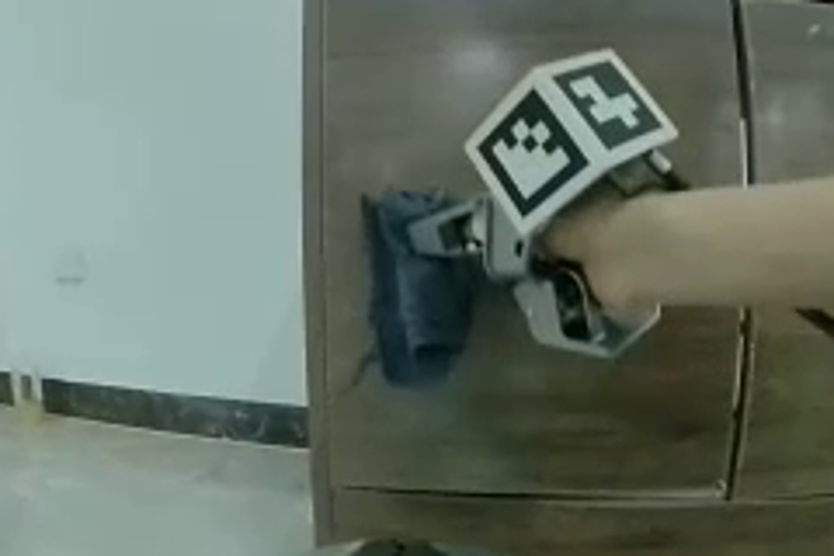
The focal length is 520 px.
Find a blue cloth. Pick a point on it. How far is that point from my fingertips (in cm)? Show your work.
Where the fingertips would meet: at (417, 532), depth ≈ 11.0 cm
Blue cloth: at (422, 300), depth ≈ 39.8 cm
Forward = object depth - fingertip depth = 39.8 - 11.0 = 28.8 cm
Right of the fingertips ≈ 2.3 cm
Down from the fingertips ≈ -4.7 cm
Total distance = √(forward² + right² + down²) = √(28.8² + 2.3² + (-4.7)²) = 29.3 cm
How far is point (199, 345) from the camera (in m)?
1.070
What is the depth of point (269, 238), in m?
1.022
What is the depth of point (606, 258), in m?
0.269
